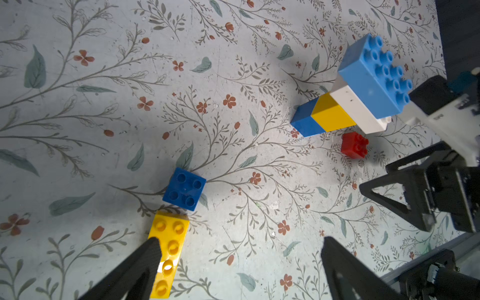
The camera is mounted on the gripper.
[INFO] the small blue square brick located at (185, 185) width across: 3.1 centimeters
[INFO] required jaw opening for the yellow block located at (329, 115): 4.0 centimeters
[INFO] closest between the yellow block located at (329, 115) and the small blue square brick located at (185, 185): The small blue square brick
